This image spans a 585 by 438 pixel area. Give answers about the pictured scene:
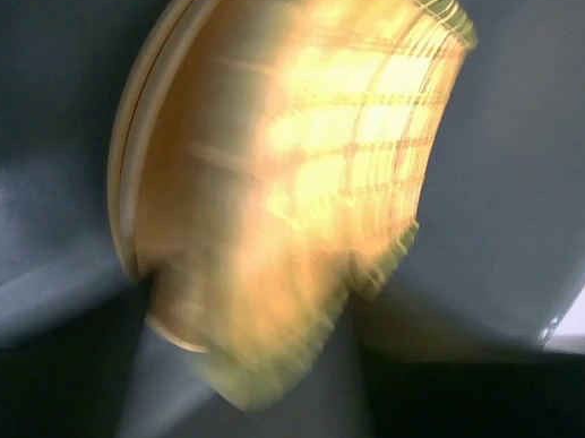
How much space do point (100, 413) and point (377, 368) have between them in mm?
64

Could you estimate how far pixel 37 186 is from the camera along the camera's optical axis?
153 mm

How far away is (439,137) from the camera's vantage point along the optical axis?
0.329 meters

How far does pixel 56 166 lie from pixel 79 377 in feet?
0.309

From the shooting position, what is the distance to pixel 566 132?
0.276 m

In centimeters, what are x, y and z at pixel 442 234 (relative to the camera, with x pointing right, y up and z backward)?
(12.2, -1.3, -36.9)

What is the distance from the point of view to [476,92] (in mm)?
297

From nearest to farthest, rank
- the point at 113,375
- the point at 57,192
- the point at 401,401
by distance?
1. the point at 401,401
2. the point at 113,375
3. the point at 57,192

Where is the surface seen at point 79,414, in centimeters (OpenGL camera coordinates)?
(-4.3, -4.0, -8.9)

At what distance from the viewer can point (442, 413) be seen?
2.67 inches

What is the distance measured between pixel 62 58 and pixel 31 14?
1.6 cm

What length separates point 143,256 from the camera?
5.18 inches

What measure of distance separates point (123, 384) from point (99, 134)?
0.301 ft

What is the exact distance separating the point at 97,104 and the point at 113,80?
10mm

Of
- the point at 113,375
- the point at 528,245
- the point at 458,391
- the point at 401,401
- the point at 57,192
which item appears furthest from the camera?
the point at 528,245

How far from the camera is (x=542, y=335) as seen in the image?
351 mm

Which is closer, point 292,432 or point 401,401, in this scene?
point 401,401

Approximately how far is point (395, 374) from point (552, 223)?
26.7 centimetres

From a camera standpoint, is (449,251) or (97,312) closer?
(97,312)

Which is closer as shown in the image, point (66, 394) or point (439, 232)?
point (66, 394)

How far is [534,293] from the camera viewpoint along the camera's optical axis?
0.339 m

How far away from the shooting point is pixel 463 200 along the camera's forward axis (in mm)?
343

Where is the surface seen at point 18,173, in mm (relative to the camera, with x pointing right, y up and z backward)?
(-94, 16, -146)
